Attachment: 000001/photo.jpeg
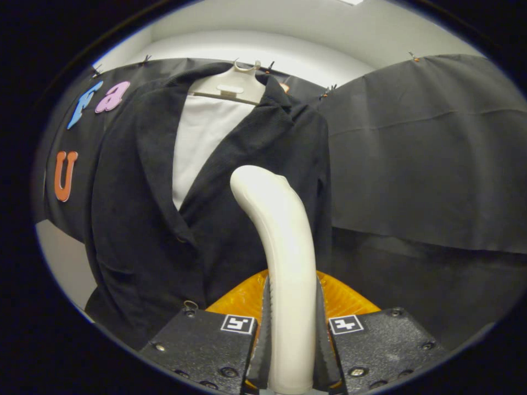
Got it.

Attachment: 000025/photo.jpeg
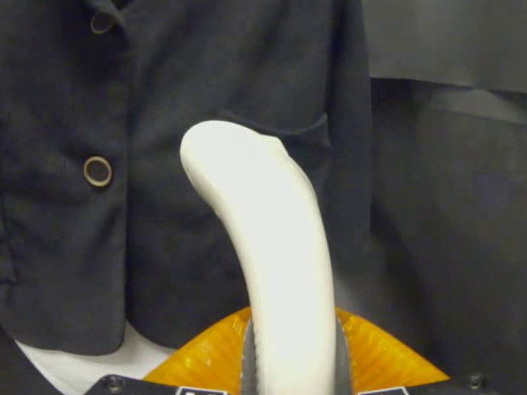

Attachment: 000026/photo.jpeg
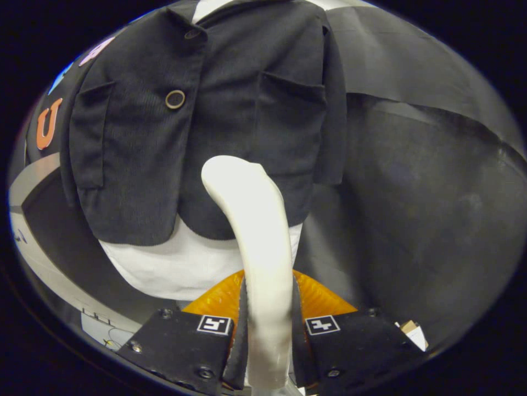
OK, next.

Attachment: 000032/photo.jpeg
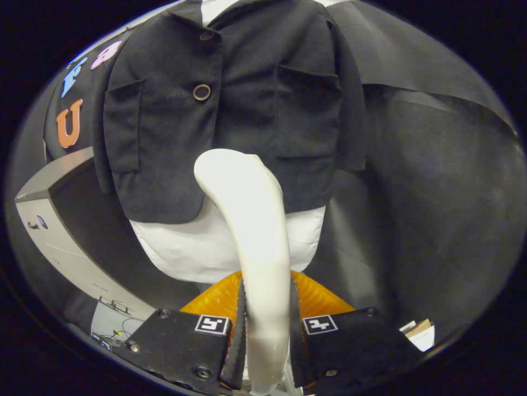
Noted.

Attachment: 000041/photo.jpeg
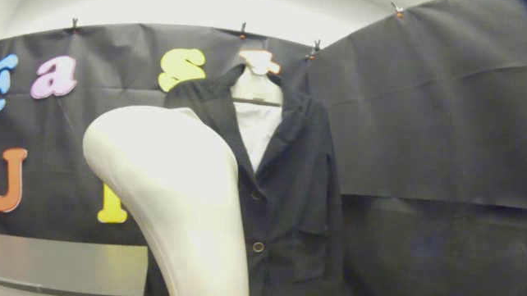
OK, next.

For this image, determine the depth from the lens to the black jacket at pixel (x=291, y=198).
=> 50.2 centimeters
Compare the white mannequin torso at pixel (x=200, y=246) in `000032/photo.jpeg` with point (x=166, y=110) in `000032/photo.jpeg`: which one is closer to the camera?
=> Point (x=166, y=110) in `000032/photo.jpeg`
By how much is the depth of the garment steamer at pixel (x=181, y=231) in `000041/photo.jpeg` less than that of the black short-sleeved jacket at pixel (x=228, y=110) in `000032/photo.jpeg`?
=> 3.5 centimeters
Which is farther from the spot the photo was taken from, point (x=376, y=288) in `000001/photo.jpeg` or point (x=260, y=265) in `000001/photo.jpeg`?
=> Point (x=376, y=288) in `000001/photo.jpeg`
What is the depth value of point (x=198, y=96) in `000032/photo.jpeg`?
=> 12.3 centimeters
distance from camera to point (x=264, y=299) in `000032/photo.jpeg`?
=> 9.4 centimeters
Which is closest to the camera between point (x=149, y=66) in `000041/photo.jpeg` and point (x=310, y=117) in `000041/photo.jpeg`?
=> Point (x=310, y=117) in `000041/photo.jpeg`
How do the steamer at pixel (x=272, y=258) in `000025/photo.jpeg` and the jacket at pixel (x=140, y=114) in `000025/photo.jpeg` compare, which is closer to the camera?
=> The steamer
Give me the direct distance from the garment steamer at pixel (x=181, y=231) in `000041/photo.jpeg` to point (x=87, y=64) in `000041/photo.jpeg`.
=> 100.8 centimeters
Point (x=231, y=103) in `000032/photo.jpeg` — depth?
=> 13.4 centimeters
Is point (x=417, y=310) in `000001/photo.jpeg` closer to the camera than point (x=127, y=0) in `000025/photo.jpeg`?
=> No
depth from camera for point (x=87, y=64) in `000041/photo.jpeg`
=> 79.0 centimeters
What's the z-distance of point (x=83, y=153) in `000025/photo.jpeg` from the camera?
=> 17.0 centimeters
